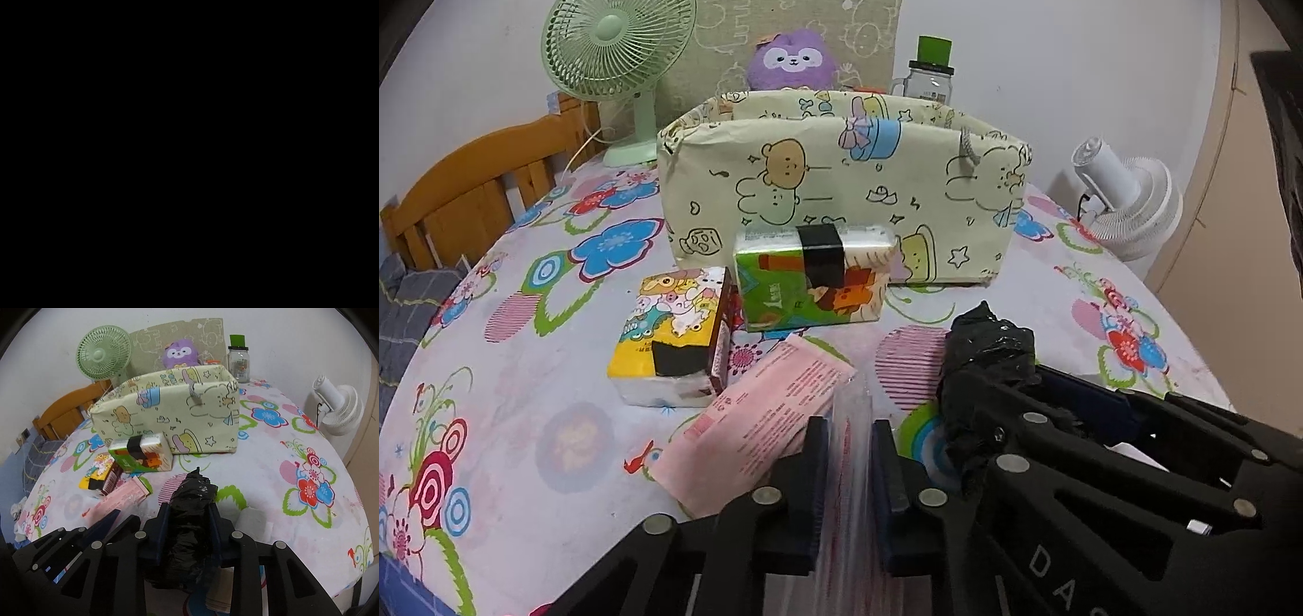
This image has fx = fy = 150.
Depth to pixel 155,373, please.
[A] 41.2 cm [B] 24.0 cm [C] 8.1 cm [D] 14.0 cm
Answer: [B] 24.0 cm
What's the camera's distance to the crumpled black plastic bag roll at 189,521?
[A] 10.4 cm [B] 15.5 cm
Answer: [A] 10.4 cm
Quick one: depth of pixel 250,453?
[A] 19.0 cm [B] 28.5 cm
Answer: [A] 19.0 cm
So which is further, pixel 137,389 or pixel 193,512?
[A] pixel 137,389 [B] pixel 193,512
Answer: [A] pixel 137,389
whats closer to the camera pixel 66,456 or pixel 185,435
[A] pixel 66,456 [B] pixel 185,435
Answer: [B] pixel 185,435
how far apart the crumpled black plastic bag roll at 189,521 and pixel 302,428
[A] 28.2 cm [B] 13.0 cm
Answer: [A] 28.2 cm
